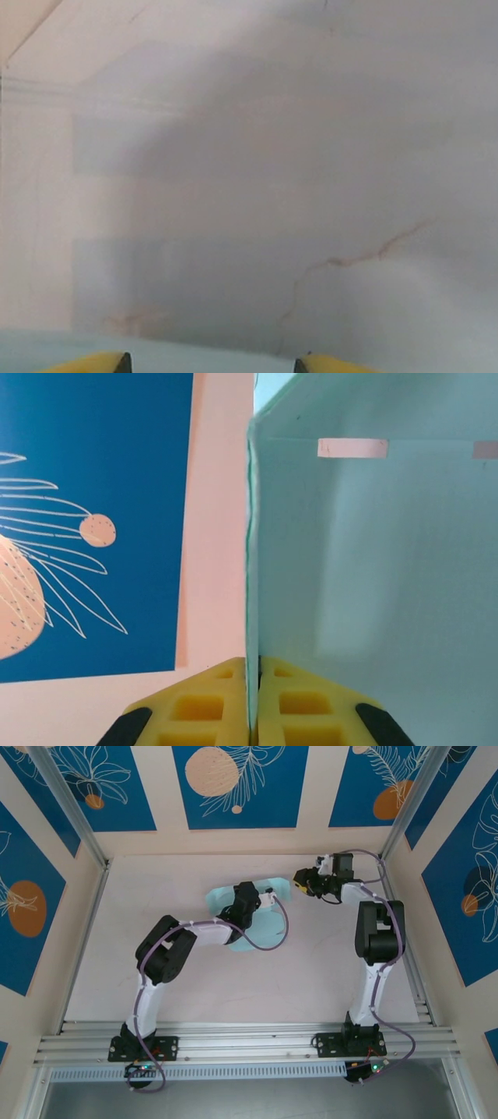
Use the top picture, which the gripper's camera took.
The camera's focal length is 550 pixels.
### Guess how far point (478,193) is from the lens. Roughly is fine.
About 17 cm.

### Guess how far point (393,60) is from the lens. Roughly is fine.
About 20 cm.

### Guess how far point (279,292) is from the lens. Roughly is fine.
About 25 cm.

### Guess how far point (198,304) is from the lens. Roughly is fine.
About 30 cm.

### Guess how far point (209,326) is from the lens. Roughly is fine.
About 29 cm.

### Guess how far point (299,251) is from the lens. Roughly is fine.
About 24 cm.

